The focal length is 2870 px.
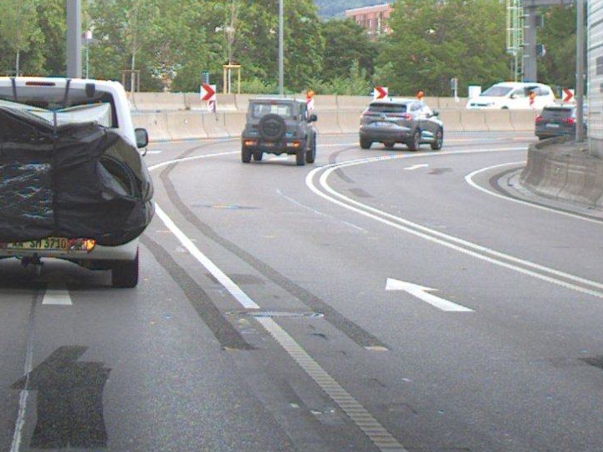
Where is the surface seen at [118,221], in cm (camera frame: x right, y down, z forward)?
(-149, -3, 2333)

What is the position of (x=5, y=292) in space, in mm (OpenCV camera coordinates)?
(-2476, 559, 23941)

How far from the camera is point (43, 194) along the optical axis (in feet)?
76.3

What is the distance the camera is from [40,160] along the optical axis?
23395 mm

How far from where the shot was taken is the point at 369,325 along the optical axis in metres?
21.3

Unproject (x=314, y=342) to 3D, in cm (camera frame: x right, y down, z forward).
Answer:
(9, 78, 1943)

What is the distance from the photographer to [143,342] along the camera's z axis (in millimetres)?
19126

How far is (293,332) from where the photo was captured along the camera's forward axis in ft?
66.3

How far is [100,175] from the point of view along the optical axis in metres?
23.3

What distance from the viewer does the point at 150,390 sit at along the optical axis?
16.0m

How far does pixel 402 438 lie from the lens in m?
13.9

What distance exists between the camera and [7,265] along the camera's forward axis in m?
24.2
